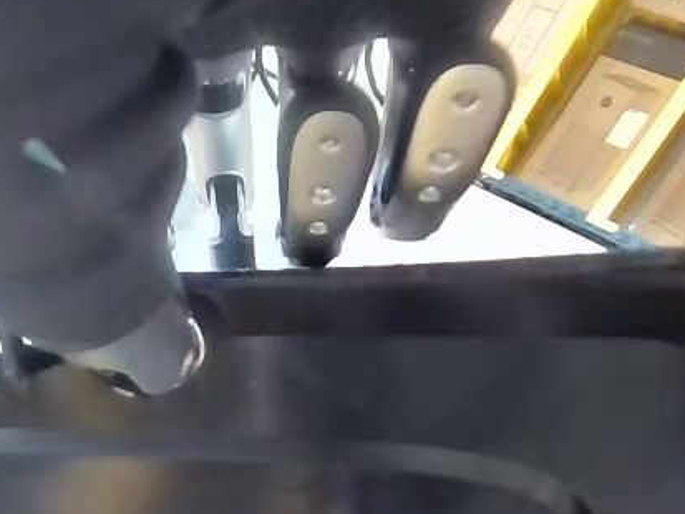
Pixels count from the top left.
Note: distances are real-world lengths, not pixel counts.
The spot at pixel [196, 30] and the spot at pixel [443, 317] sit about 0.085 metres from each other.
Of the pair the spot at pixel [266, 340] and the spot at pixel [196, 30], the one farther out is the spot at pixel [266, 340].
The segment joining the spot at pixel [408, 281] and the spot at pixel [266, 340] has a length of 0.038 metres.
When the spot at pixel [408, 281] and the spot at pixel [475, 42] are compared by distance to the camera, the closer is the spot at pixel [475, 42].
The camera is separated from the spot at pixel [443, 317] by 0.125 metres.
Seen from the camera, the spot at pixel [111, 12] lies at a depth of 0.055 metres.
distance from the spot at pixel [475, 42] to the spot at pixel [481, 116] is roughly 0.017 metres
